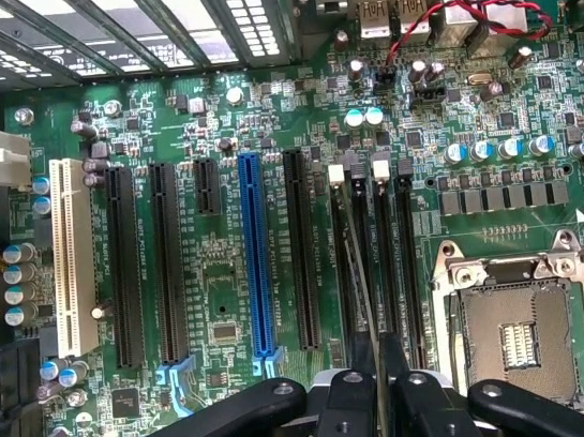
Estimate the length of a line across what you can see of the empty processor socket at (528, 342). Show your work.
Physical size ≈ 4.8 cm
Edges: (467, 347), (569, 340)
Size in pixels = √((569 − 467)² + (347 − 340)²) = 102 px
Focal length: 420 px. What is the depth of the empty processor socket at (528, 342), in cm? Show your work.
Distance = focal length × physical size / size in pixels = 420 × 4.8 / 102 = 19.8 cm
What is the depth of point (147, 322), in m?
0.194
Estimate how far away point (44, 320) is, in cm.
19.3
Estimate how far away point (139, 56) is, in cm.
17.9
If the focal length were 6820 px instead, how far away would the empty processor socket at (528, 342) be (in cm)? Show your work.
Distance = focal length × physical size / size in pixels = 6820 × 4.8 / 102 = 320.9 cm
